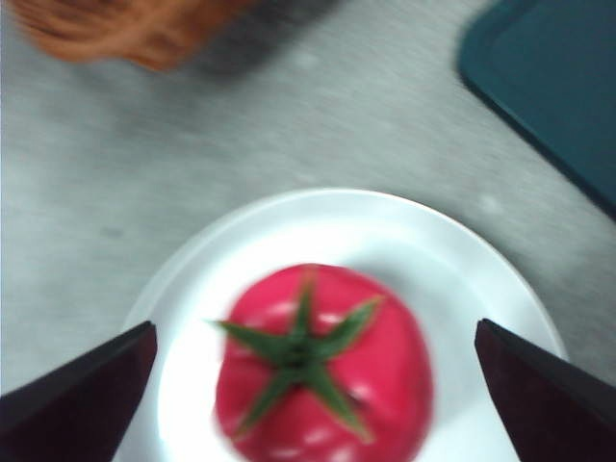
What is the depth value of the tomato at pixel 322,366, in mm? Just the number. 130
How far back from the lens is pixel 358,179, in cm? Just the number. 21.4
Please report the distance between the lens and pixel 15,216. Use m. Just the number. 0.235
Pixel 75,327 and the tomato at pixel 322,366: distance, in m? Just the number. 0.147
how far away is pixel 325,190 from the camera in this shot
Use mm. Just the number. 195
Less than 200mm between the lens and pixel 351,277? Yes.
